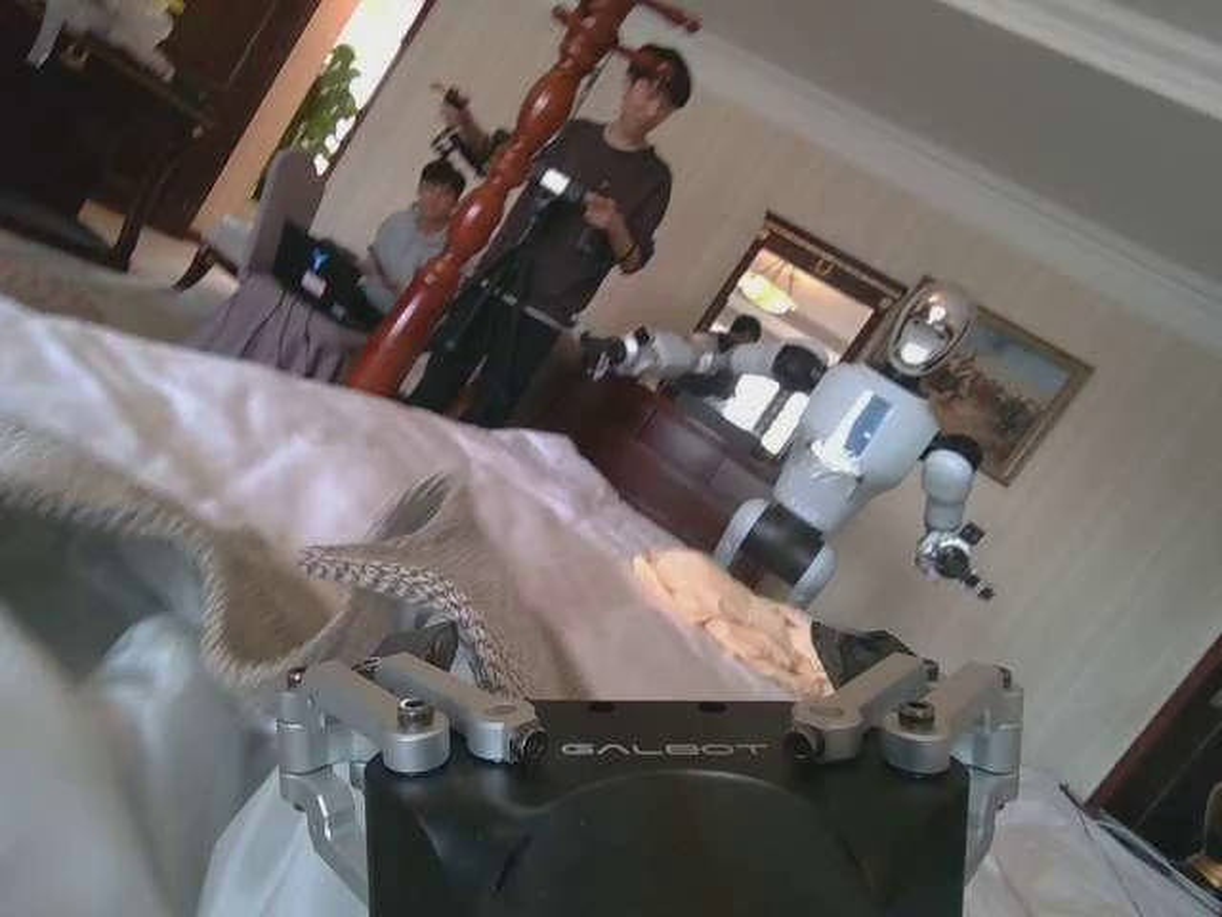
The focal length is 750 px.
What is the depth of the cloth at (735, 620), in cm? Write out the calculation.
True size ≈ 9.0 cm
Endpoints: (722, 643), (753, 592)
Apparent size = √((753 - 722)² + (643 - 592)²) = 60 px
Distance from the camera = focal length · true size / apparent size = 750 · 9.0 / 60 = 112.5 cm
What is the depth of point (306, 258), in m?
2.748
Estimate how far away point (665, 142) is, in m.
3.794
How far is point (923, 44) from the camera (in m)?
2.757
